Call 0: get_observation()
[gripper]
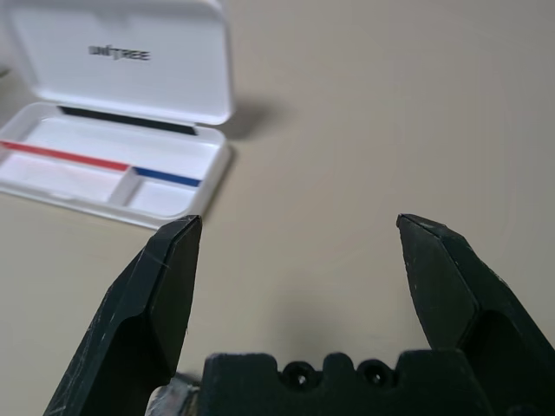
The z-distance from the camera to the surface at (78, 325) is 0.196 m.
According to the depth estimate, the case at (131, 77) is 0.273 m from the camera.
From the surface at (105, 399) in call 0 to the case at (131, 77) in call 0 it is 0.264 m.
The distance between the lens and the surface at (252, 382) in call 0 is 0.058 m.
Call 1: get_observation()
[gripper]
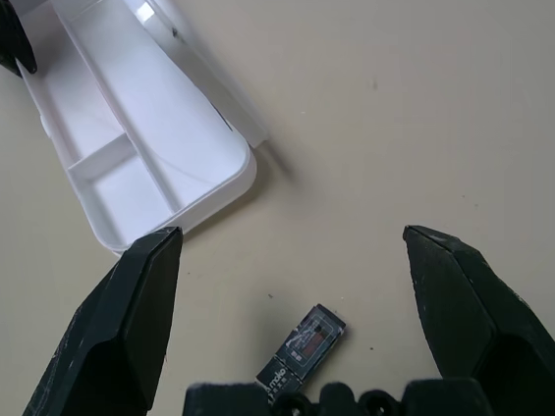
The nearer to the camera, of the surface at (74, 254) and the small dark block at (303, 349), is the small dark block at (303, 349).
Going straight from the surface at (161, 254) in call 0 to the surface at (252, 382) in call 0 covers 0.044 m.
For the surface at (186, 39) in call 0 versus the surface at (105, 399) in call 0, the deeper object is the surface at (186, 39) in call 0.
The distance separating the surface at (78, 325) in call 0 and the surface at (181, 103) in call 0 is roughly 0.174 m.
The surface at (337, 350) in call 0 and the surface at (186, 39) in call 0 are 0.223 m apart.
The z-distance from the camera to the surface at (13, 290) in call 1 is 0.185 m.
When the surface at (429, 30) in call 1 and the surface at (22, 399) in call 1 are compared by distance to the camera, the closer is the surface at (22, 399) in call 1.
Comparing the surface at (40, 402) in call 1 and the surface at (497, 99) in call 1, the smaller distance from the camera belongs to the surface at (40, 402) in call 1.
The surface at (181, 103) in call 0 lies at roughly 0.273 m from the camera.
